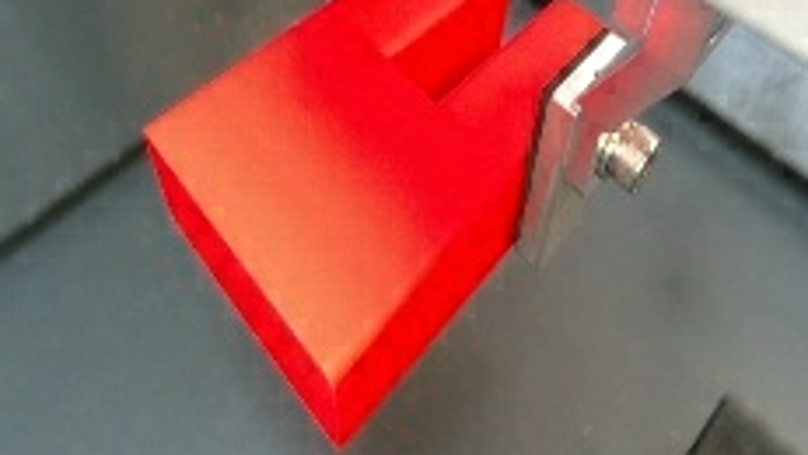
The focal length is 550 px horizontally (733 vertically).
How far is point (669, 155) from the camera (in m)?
0.24
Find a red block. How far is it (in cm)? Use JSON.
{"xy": [355, 176], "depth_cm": 11.9}
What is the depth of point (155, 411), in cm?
17.7
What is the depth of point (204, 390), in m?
0.18
